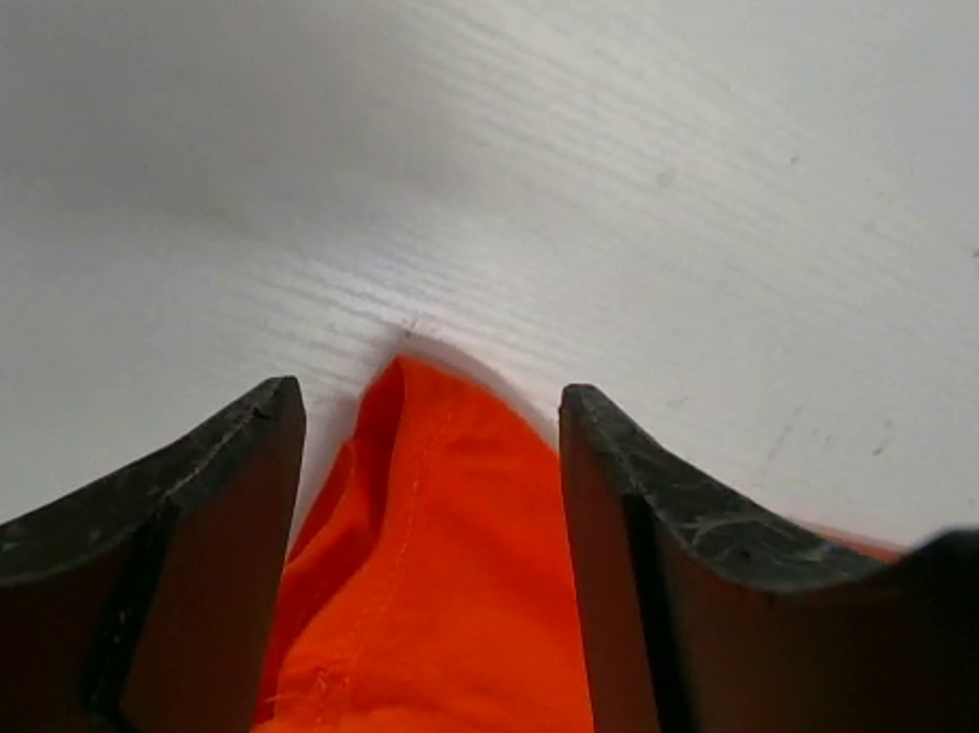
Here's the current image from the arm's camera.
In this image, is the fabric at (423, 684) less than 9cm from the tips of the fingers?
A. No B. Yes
A
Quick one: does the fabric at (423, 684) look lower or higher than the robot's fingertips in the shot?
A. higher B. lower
B
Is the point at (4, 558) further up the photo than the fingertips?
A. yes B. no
B
